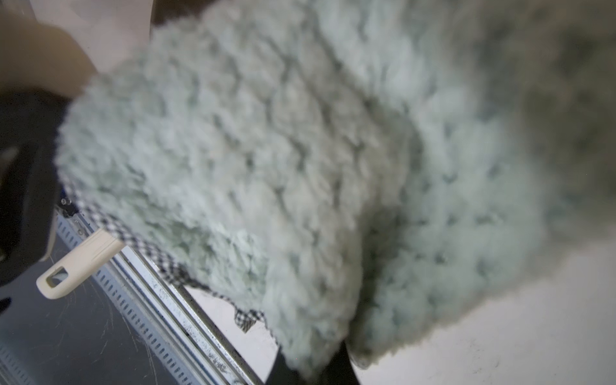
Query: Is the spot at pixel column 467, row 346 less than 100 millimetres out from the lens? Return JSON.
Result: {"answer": false}
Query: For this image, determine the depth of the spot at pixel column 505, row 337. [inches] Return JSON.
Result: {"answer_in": 10.8}
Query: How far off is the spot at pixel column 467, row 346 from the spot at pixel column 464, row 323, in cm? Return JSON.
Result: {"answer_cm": 3.0}
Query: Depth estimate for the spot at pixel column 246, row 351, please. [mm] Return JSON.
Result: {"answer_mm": 357}
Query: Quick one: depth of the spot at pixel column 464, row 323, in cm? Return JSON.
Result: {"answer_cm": 28.1}
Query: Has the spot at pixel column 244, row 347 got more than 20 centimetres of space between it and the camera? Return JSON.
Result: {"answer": true}
